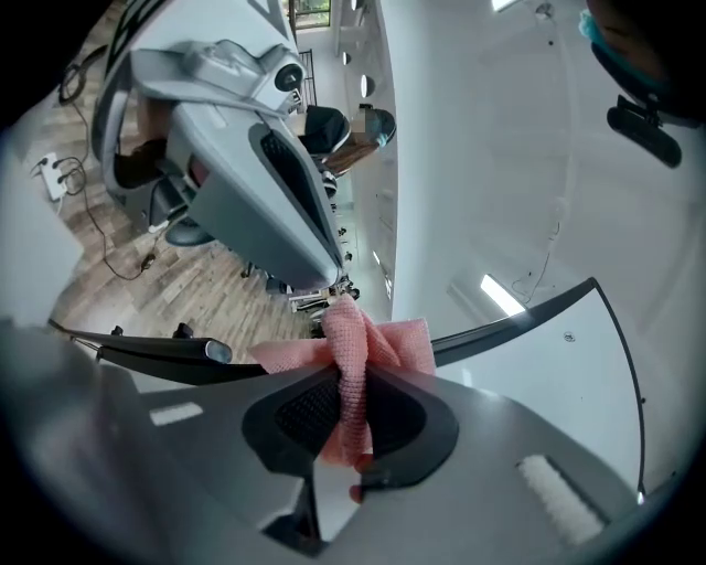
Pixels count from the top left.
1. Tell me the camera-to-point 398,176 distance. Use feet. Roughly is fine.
7
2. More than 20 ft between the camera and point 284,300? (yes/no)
no
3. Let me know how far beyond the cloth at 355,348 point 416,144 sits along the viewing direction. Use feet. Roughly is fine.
6
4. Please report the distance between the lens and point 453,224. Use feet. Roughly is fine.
8
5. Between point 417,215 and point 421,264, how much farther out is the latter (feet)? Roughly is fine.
2
